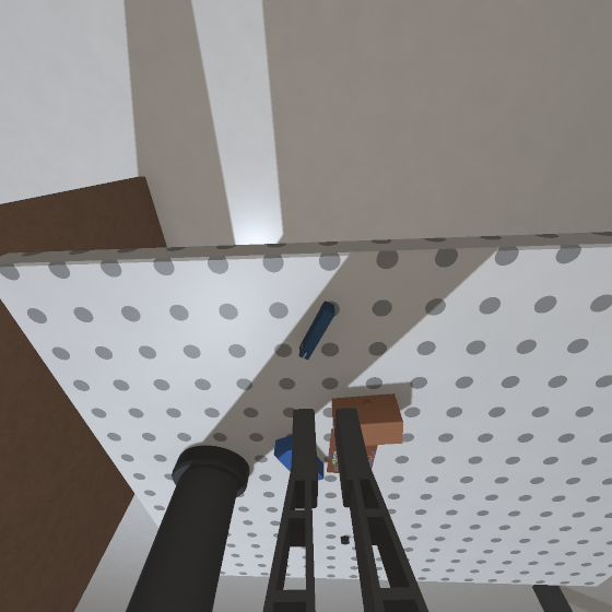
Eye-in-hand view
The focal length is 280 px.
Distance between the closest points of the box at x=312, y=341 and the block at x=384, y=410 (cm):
6.7 centimetres
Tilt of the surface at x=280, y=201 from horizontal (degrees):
0°
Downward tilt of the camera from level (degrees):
59°
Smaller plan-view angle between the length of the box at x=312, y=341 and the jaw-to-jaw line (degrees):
66°
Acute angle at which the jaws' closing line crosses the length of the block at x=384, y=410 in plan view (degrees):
9°
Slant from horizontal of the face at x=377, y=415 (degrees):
90°
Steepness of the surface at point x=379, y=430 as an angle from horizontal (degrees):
0°
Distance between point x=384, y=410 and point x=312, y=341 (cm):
10.2 centimetres
